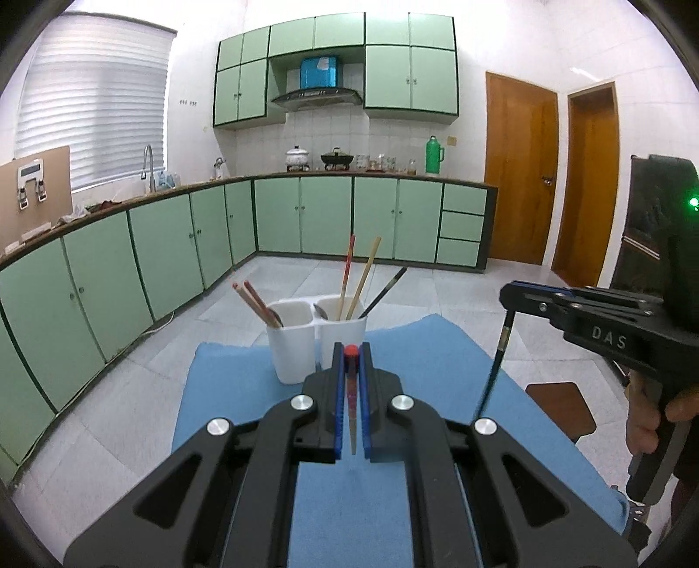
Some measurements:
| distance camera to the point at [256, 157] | 2565 mm |
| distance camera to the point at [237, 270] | 2145 mm |
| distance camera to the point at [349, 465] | 273 mm |
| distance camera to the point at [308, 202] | 2169 mm |
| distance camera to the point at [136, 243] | 1061 mm |
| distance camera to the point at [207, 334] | 1303 mm |
